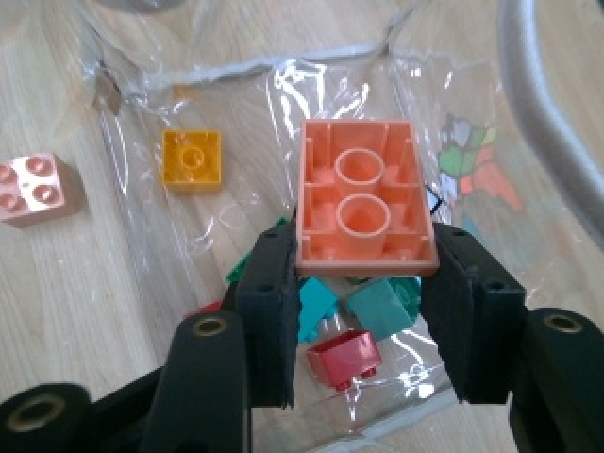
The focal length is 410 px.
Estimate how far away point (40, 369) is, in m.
0.215
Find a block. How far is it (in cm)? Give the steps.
Position in the image: (33, 180)
Endpoints: (25, 157), (43, 221)
Size in pixels = √((43 - 25)² + (221 - 157)²) = 66 px
Real size ≈ 3.5 cm
Depth = focal length × real size / size in pixels = 410 × 3.5 / 66 = 21.7 cm
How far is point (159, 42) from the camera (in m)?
0.265
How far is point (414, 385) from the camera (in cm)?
25.5
